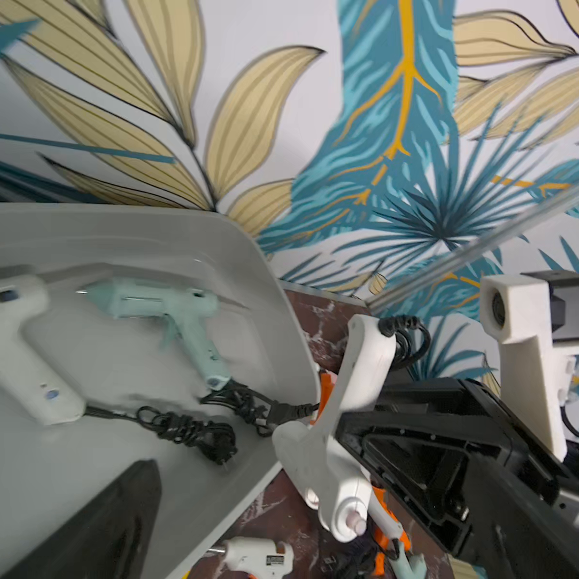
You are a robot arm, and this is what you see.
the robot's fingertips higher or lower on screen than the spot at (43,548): higher
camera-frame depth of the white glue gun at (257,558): 385 mm
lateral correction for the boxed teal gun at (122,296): left
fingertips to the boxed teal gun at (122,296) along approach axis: 266 mm
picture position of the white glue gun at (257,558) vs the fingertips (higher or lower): lower
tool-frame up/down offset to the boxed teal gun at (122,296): down 89 mm
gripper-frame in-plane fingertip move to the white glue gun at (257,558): left 66 mm, down 354 mm
